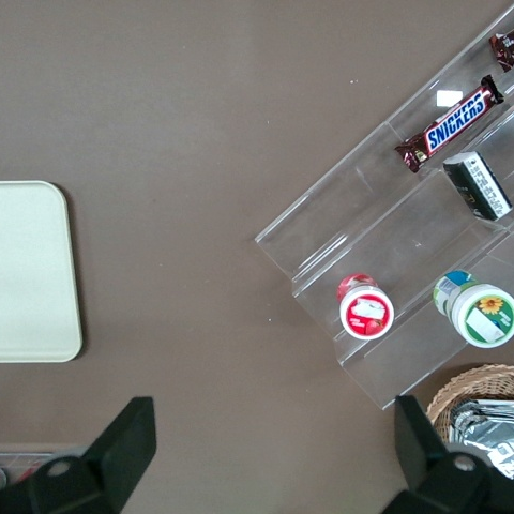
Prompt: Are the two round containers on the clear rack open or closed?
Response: Closed

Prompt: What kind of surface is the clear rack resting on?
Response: It rests on a plain, smooth grey-brown surface.

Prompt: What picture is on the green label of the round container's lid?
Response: There is a yellow flower on the green label.

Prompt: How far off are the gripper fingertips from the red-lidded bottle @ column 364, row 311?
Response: Approx. 27.5 centimeters.

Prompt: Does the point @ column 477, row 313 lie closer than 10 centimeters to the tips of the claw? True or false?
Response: False.

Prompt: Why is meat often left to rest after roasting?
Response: To keep its juices in

